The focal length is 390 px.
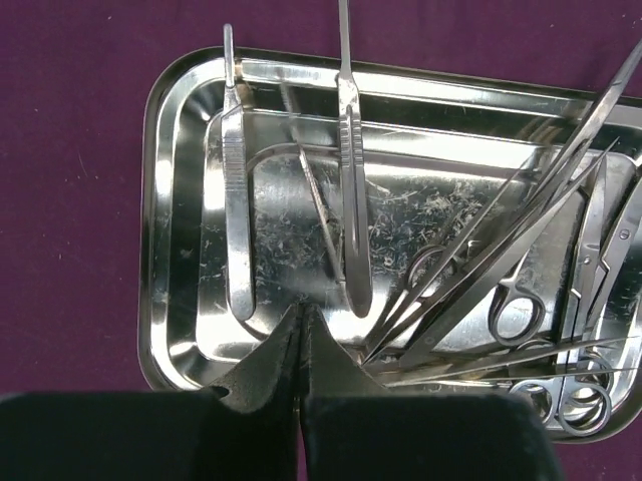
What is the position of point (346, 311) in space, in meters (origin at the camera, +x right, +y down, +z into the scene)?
(0.009, 0.033, 0.189)

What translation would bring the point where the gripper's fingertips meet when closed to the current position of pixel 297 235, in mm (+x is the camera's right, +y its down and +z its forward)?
(-6, -28, 33)

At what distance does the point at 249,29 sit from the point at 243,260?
101 mm

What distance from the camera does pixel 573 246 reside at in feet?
0.61

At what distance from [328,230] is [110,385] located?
0.440 feet

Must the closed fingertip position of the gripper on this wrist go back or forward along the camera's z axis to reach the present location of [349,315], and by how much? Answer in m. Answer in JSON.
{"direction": "forward", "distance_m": 0.041}

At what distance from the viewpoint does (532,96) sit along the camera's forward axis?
0.17 m

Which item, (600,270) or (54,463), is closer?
(54,463)

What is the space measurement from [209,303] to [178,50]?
0.11 m

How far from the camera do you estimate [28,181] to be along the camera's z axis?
0.17m

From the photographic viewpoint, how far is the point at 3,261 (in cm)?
18.1

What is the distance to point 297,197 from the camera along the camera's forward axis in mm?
178

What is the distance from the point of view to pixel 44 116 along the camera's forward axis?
17.0 centimetres

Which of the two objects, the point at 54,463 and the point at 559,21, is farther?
the point at 559,21

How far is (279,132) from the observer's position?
17.2 centimetres

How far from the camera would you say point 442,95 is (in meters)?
0.17

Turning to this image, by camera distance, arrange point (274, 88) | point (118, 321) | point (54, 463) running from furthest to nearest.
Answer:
point (118, 321), point (274, 88), point (54, 463)

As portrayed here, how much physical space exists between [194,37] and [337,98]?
66 mm

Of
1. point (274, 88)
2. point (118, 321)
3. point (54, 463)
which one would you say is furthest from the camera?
point (118, 321)

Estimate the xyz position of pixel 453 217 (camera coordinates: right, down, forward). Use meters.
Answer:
(0.059, -0.012, 0.181)

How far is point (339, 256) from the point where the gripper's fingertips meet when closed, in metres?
0.04

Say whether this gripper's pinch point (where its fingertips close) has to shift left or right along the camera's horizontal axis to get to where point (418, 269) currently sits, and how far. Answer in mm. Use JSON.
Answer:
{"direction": "right", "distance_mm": 51}

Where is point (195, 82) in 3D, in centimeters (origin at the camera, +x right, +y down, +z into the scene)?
(-5.6, -6.9, 16.5)

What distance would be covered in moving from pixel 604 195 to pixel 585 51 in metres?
0.07

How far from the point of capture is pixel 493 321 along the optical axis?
0.19m

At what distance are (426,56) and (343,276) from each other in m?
0.10
